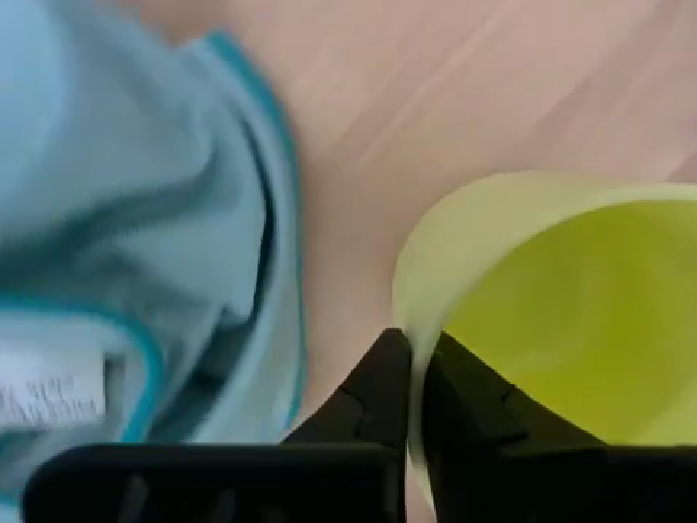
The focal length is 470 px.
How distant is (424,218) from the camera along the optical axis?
0.174 m

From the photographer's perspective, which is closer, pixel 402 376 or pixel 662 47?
pixel 402 376

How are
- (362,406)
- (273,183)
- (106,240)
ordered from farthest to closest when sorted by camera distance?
1. (273,183)
2. (106,240)
3. (362,406)

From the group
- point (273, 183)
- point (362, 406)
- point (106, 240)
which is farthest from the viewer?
point (273, 183)

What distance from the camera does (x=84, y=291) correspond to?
0.124m

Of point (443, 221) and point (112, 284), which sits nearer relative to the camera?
point (112, 284)

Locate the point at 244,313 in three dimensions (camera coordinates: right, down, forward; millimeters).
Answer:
(-32, 16, 148)

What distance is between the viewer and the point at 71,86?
11.5cm

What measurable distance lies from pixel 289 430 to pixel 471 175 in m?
0.122

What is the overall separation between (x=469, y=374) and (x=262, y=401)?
0.101 m

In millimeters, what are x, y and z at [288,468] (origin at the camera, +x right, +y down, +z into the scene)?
(-5, 16, 35)

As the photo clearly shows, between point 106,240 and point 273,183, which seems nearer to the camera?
point 106,240

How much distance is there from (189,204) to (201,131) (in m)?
0.022

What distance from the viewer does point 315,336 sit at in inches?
7.34

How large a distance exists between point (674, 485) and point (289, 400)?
0.152m

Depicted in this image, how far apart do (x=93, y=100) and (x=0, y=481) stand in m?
0.122

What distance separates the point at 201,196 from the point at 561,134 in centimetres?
12.6

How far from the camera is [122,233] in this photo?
130 millimetres

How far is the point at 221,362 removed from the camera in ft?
0.507

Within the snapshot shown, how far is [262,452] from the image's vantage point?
0.035m

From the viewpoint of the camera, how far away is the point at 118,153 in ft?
0.391

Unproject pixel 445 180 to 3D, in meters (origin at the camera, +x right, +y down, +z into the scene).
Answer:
(0.036, -0.030, 0.174)

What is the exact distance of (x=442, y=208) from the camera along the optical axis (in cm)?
16.8
